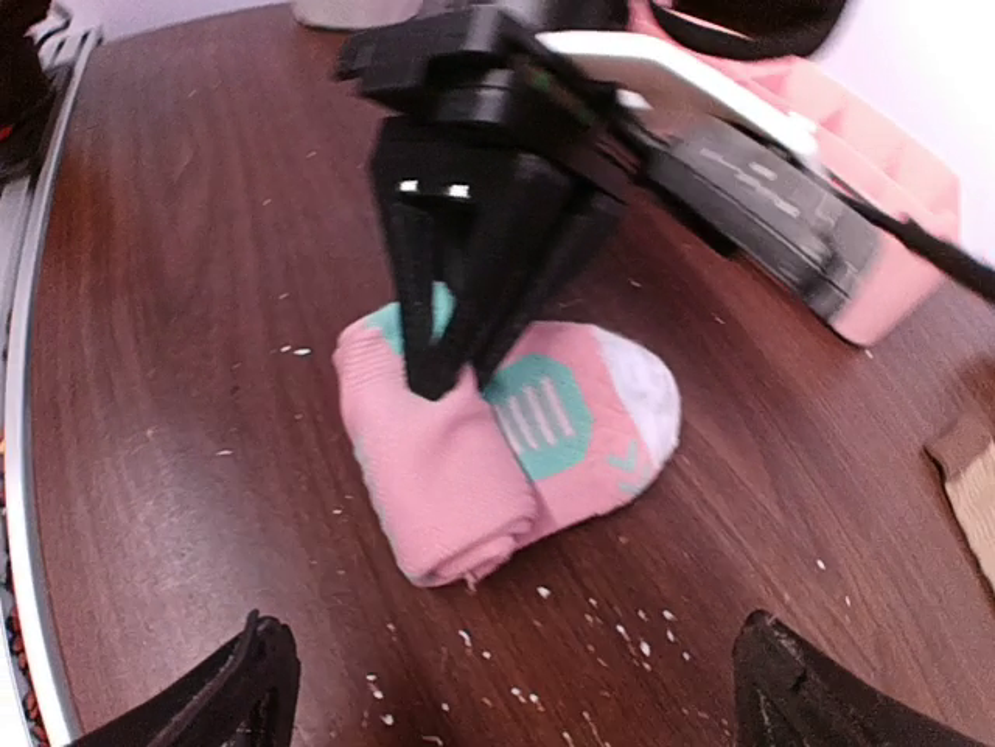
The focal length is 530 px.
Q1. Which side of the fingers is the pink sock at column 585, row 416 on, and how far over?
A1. 2.6 cm right

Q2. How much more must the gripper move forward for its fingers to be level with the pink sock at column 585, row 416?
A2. 9.9 cm

